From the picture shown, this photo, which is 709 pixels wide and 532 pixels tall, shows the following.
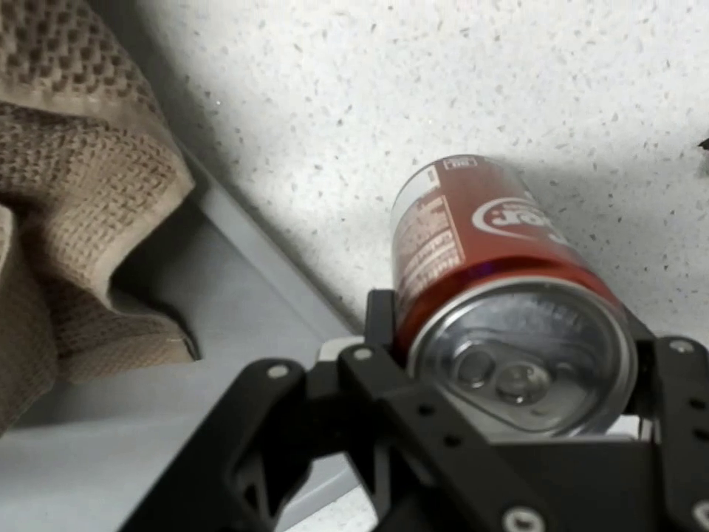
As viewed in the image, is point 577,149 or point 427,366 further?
point 577,149

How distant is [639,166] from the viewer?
0.210 metres

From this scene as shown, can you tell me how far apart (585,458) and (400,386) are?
0.115ft

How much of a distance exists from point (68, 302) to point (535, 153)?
0.645ft

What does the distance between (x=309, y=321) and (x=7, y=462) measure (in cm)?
17.8

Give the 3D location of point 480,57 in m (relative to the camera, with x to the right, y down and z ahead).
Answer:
(0.047, -0.078, 0.198)

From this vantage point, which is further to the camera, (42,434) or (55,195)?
(42,434)

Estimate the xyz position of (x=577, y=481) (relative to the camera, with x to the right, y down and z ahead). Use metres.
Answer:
(0.035, 0.034, 0.083)

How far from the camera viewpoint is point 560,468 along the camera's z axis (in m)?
0.086

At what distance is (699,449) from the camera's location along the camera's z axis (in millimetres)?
79

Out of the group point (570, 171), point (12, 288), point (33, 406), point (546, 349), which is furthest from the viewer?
point (33, 406)

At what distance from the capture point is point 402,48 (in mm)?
199

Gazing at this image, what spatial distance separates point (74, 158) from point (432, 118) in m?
0.134

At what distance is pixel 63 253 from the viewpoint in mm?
196

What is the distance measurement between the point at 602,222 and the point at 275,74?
0.475 feet

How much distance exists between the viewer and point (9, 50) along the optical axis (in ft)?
0.492

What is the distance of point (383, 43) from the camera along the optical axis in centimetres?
19.9

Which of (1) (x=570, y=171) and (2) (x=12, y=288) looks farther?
(1) (x=570, y=171)

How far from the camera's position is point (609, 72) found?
19.7 centimetres

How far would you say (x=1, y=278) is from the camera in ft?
0.591

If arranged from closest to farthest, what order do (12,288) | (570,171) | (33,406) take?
(12,288) < (570,171) < (33,406)

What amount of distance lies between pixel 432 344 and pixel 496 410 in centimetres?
2.7

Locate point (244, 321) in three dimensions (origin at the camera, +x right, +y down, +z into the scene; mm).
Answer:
(-49, 25, 243)
